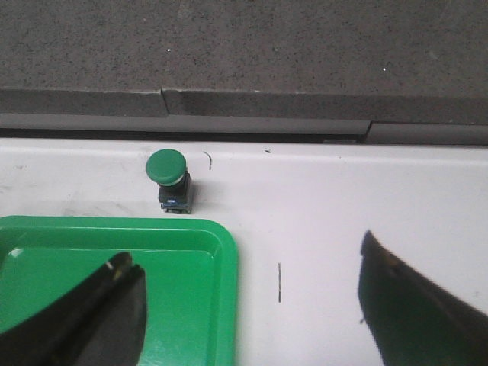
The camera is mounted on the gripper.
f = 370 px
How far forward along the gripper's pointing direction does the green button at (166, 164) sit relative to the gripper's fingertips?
Moving straight along its axis, the tool tip reaches the level of the green button at (166, 164) after 0.235m.
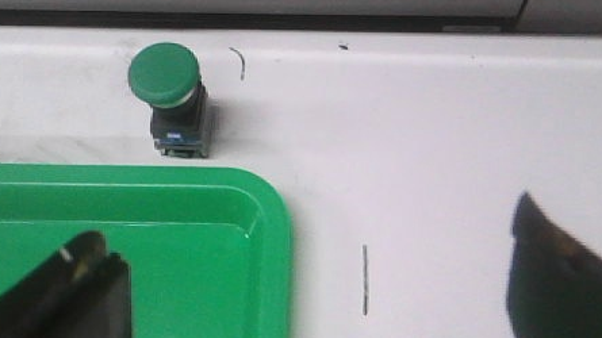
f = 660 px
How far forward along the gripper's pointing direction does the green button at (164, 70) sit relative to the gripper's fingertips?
Moving straight along its axis, the tool tip reaches the level of the green button at (164, 70) after 0.235m.
